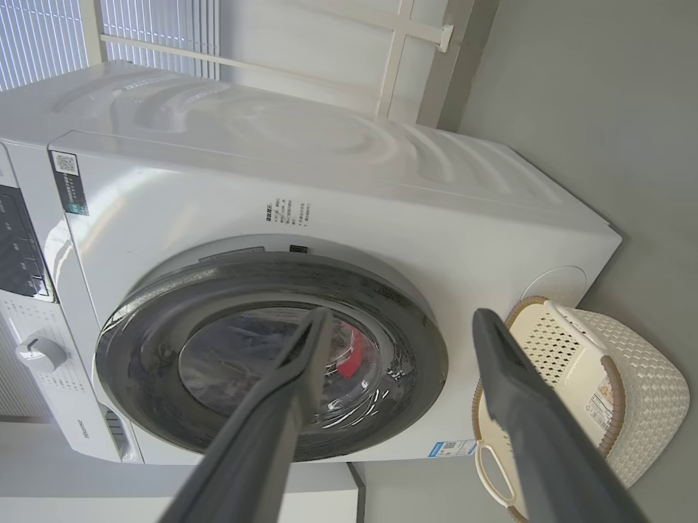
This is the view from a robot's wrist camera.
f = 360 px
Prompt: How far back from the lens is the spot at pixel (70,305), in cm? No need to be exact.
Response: 47 cm

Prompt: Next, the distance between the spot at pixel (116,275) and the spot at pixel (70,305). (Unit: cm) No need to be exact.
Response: 8 cm

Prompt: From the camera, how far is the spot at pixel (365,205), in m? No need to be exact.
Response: 0.42 m

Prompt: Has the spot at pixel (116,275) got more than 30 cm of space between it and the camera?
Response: yes

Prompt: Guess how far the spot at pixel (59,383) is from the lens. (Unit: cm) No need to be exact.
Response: 54 cm

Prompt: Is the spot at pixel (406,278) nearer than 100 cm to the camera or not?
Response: yes

